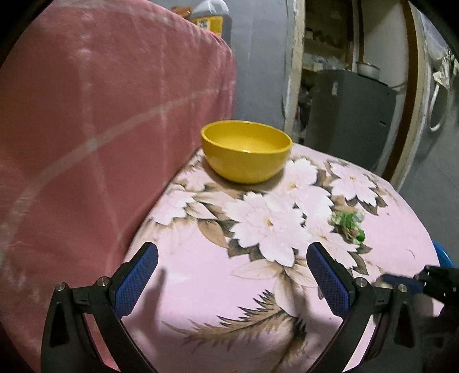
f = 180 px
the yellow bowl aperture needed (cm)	11.7
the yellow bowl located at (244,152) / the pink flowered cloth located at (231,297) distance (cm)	15.5
